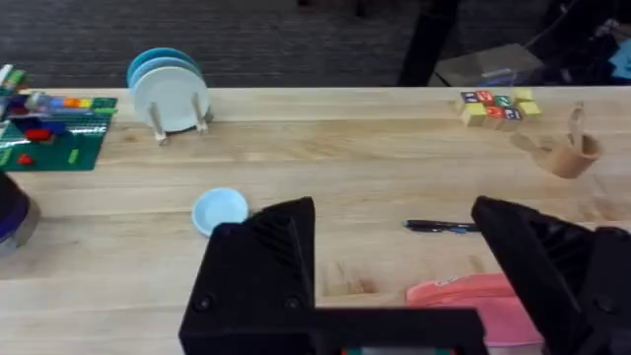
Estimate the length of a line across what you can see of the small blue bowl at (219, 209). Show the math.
Real span ≈ 7.9 cm
Edges: (193, 220), (244, 197)
Span in pixels = √((244 − 193)² + (220 − 197)²) = 56 px
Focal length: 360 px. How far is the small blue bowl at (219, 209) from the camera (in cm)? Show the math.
Distance from the camera = focal length × real span / span in pixels = 360 × 7.9 / 56 = 50.8 cm
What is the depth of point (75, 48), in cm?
198.1
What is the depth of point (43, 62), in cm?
191.1
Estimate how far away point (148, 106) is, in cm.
56.3
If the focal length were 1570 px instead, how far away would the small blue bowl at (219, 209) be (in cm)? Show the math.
Distance from the camera = focal length × real span / span in pixels = 1570 × 7.9 / 56 = 221.5 cm
